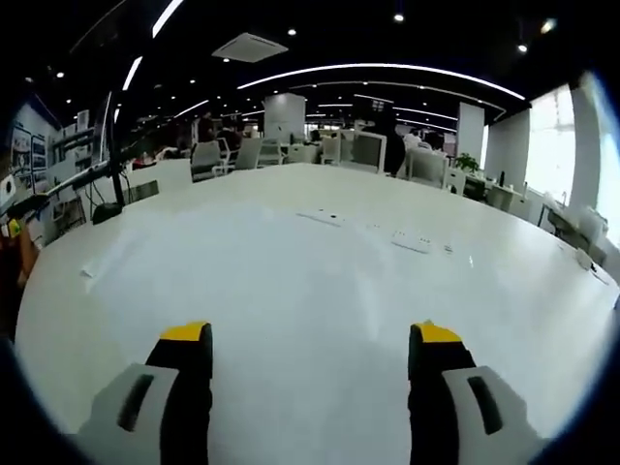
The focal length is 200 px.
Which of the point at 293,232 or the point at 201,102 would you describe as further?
the point at 201,102

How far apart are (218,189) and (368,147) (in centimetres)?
153.2

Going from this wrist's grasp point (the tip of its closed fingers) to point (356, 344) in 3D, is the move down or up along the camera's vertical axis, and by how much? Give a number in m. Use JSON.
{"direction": "down", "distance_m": 0.023}

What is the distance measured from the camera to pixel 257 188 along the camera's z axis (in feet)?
1.673

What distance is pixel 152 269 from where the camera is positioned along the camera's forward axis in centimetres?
18.7

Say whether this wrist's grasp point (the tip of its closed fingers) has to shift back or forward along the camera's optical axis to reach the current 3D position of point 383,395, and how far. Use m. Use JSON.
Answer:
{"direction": "back", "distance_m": 0.037}

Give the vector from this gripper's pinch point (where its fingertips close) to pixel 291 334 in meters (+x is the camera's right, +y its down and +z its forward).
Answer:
(-0.025, 0.018, 0.009)

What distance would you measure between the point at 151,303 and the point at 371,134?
5.989ft

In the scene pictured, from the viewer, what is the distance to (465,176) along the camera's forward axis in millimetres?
2108

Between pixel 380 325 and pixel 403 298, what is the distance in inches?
1.69

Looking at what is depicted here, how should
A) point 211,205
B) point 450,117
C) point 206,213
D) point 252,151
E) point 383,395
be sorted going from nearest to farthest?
point 383,395, point 206,213, point 211,205, point 252,151, point 450,117

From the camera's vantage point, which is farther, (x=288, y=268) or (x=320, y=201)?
(x=320, y=201)

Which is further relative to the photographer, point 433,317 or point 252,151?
point 252,151

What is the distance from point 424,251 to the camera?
25.0 cm

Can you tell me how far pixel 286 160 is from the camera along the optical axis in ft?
11.125

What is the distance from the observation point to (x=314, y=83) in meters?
4.530

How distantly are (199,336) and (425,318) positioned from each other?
0.558ft

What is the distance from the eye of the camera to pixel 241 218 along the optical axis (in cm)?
32.8

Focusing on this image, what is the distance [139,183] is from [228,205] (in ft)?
5.724

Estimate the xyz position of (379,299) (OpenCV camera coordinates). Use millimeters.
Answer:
(62, 58, 171)

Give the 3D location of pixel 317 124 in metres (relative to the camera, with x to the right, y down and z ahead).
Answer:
(0.205, -3.321, 5.481)

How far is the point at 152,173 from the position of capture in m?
1.449

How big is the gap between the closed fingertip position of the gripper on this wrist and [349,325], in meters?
0.030

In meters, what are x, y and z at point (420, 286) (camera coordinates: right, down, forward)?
(0.115, 0.053, 0.185)

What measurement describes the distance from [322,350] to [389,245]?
0.180 metres

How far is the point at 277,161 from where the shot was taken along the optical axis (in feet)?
10.356

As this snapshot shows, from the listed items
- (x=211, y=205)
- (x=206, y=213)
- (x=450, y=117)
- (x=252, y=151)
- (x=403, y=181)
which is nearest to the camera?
(x=206, y=213)
